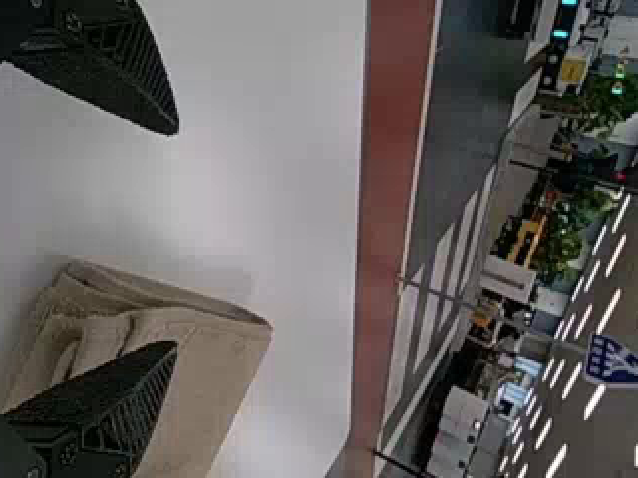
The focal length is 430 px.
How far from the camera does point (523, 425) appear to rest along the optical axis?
7.34 meters

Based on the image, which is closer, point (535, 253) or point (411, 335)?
point (411, 335)

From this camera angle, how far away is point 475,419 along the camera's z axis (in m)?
6.20

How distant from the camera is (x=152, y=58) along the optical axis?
15.6 cm

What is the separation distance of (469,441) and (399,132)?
5289mm

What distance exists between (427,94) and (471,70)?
95.3 centimetres

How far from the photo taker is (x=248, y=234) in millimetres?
385

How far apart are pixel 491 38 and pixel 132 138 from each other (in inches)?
167.20

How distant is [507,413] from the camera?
24.789 ft

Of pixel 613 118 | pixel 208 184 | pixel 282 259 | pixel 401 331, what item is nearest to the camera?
pixel 208 184

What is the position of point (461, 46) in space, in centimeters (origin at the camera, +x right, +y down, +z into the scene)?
(106.3, -143.5, 313.2)

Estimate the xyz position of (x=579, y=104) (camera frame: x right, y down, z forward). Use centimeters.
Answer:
(459.0, -237.8, 727.0)

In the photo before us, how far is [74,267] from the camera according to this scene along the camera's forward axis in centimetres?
24.9

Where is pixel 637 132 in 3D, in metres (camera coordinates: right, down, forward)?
(7.467, -2.510, 9.573)

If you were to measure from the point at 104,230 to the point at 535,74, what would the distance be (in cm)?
751.0

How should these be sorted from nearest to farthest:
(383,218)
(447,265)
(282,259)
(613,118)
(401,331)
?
(282,259) < (383,218) < (401,331) < (447,265) < (613,118)

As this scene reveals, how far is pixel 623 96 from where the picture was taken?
718.6 cm

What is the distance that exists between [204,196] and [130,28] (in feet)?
0.62

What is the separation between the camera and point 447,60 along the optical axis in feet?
9.80

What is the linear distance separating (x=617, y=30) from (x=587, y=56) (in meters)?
4.95

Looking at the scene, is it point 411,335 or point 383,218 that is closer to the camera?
point 383,218

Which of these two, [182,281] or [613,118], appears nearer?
[182,281]

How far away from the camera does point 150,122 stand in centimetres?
17.3
